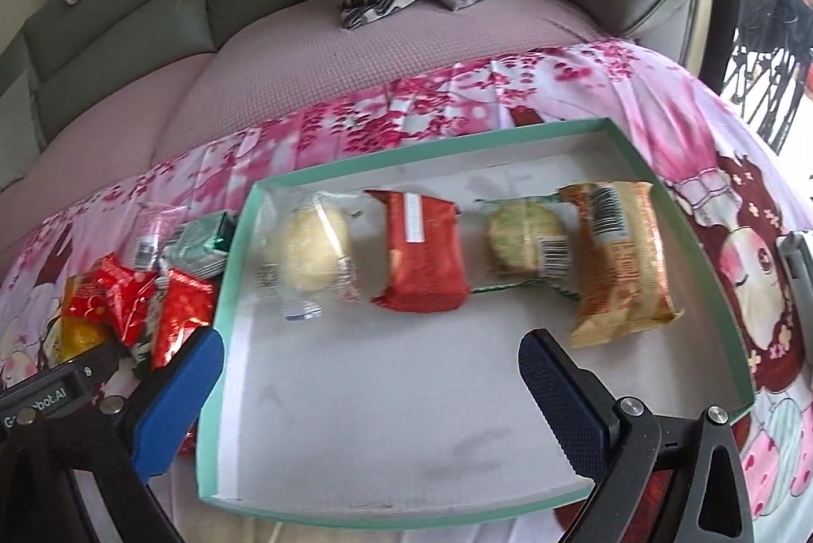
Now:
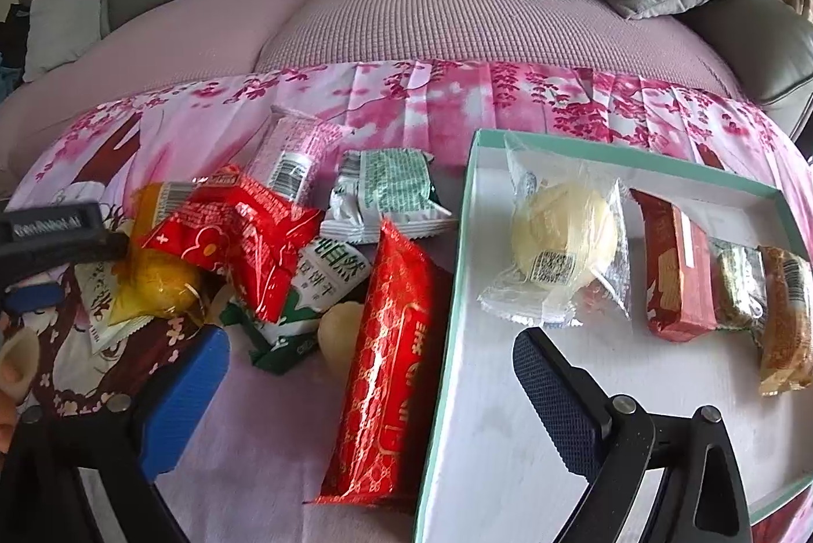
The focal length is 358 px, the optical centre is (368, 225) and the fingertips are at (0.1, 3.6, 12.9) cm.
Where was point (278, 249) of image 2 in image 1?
[132, 301]
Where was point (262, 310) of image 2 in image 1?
[125, 340]
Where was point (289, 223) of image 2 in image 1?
[136, 284]
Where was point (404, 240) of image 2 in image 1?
[191, 279]
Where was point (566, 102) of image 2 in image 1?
[365, 122]
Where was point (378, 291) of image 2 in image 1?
[165, 315]
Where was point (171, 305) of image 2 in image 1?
[85, 349]
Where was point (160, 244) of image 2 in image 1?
[73, 312]
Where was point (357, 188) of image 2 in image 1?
[172, 252]
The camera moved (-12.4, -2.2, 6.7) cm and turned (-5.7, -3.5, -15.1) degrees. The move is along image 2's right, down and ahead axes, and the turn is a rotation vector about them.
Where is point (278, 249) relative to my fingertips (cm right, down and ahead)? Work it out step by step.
Same point in image 1: (132, 301)
Lens distortion: too large to triangulate
Depth ≈ 16.3 cm
Right of the camera = (x - centre x) · depth / focal length = (278 - 368) · 16.3 / 358 = -4.1 cm
Down from the camera = (y - centre y) · depth / focal length = (249 - 225) · 16.3 / 358 = 1.1 cm
Offset = (right, down, depth) - fingertips = (-4.1, 1.1, 16.3) - (0.1, 3.6, 12.9) = (-4.2, -2.5, 3.4) cm
Would closing now pinch that exact spot? no
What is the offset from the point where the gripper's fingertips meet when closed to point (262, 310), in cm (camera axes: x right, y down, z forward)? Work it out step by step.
Same point in image 1: (125, 340)
Lens distortion: too large to triangulate
Depth ≈ 14.8 cm
Right of the camera ≈ -4.6 cm
Down from the camera ≈ 3.7 cm
Offset = (right, down, depth) - fingertips = (-4.6, 3.7, 14.8) - (0.1, 3.6, 12.9) = (-4.7, 0.1, 1.9) cm
Would closing now pinch that exact spot? no
